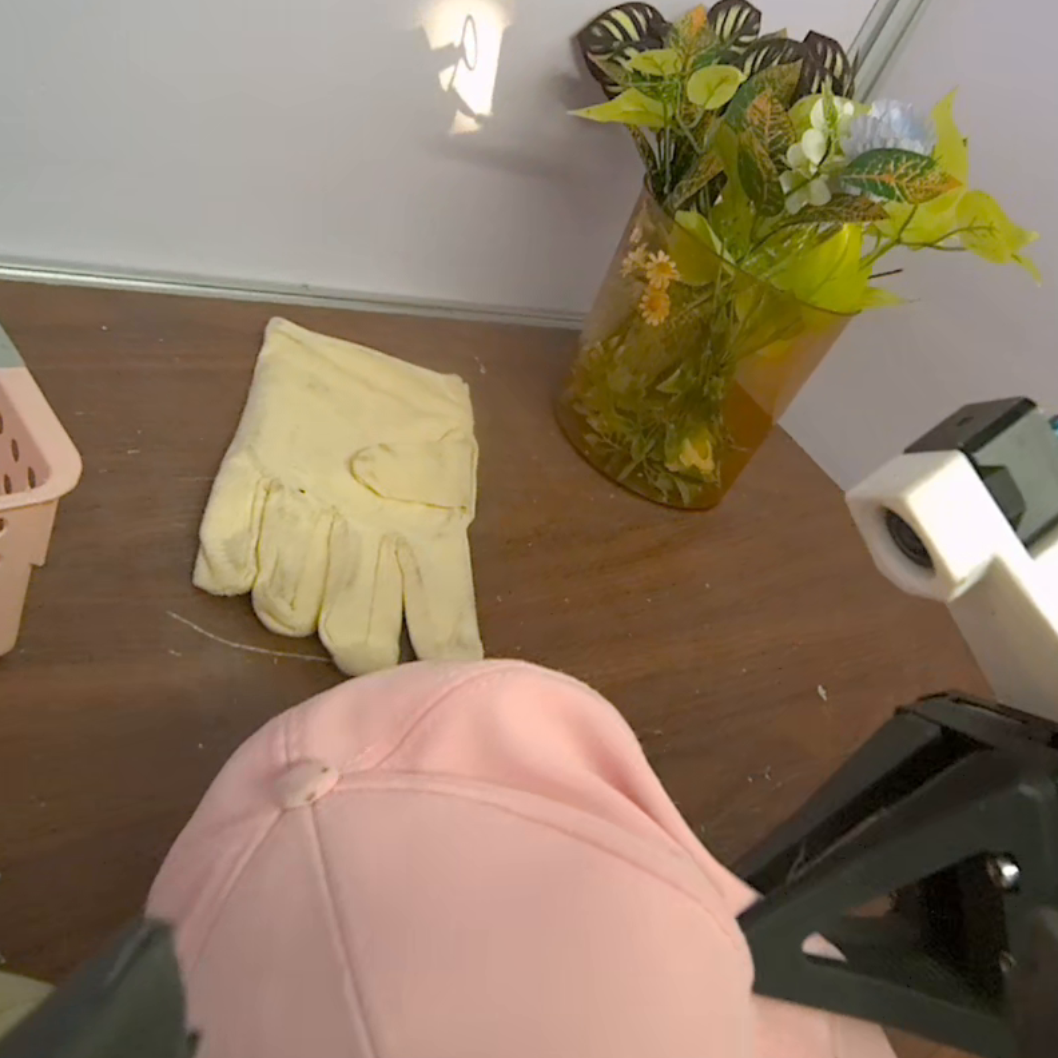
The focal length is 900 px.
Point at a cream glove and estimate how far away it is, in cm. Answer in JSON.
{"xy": [347, 476], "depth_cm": 47.7}
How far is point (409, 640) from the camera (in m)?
0.42
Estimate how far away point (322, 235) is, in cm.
61.8
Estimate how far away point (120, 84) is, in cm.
49.8
